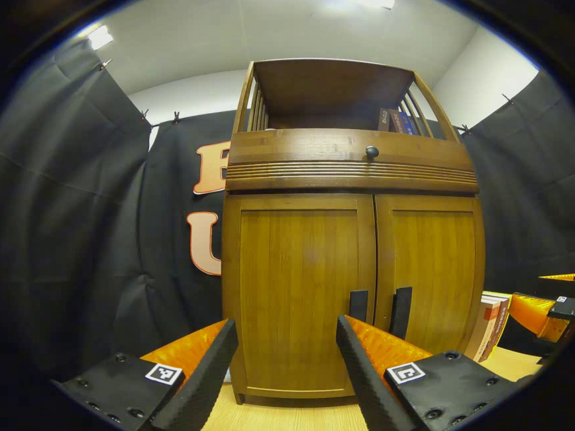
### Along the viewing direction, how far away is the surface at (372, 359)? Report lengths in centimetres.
7.4

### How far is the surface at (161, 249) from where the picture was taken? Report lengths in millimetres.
960

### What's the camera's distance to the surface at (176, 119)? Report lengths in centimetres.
124.1

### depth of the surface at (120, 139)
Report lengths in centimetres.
90.9

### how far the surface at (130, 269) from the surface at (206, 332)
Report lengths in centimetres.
107.0

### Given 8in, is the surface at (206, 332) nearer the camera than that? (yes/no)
yes

